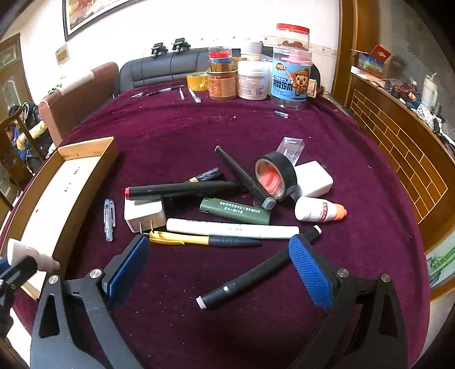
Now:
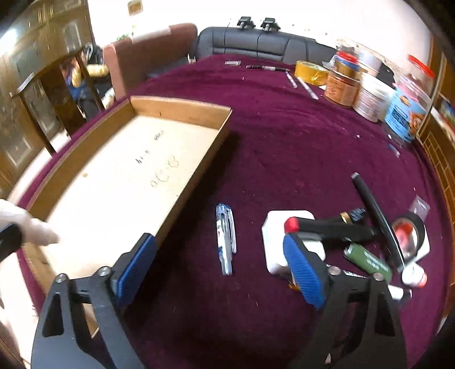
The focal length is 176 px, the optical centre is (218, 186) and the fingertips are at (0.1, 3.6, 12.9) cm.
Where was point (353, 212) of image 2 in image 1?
[202, 174]
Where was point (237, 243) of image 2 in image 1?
[116, 221]
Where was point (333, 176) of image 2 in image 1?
[197, 156]
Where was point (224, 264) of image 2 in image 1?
[107, 235]
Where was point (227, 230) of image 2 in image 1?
[110, 214]
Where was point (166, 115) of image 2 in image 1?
[81, 154]
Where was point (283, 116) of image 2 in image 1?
[163, 127]
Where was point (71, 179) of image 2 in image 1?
[28, 217]
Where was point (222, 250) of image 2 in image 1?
[106, 227]
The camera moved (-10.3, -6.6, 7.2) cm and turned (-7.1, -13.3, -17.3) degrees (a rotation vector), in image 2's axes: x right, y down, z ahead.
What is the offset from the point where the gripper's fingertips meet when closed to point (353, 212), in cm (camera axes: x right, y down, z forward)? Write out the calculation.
Match in image 1: (202, 174)
Lens distortion: too large to triangulate
Depth by eye ≈ 14.6 cm
Right of the camera ≈ 14.5 cm
Down from the camera ≈ 2.8 cm
Offset = (right, down, depth) - fingertips = (14.5, 2.8, 14.6) - (0.1, 3.6, 12.9) = (14.4, -0.8, 1.7) cm
Between the fingers? no
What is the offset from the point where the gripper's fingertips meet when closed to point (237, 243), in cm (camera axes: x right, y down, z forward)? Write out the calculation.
Match in image 1: (116, 221)
Lens distortion: too large to triangulate
Depth by eye ≈ 15.2 cm
Right of the camera ≈ 1.7 cm
Down from the camera ≈ 5.2 cm
Offset = (right, down, depth) - fingertips = (1.7, 5.2, 15.2) - (0.1, 3.6, 12.9) = (1.6, 1.6, 2.3) cm
Between the fingers? no
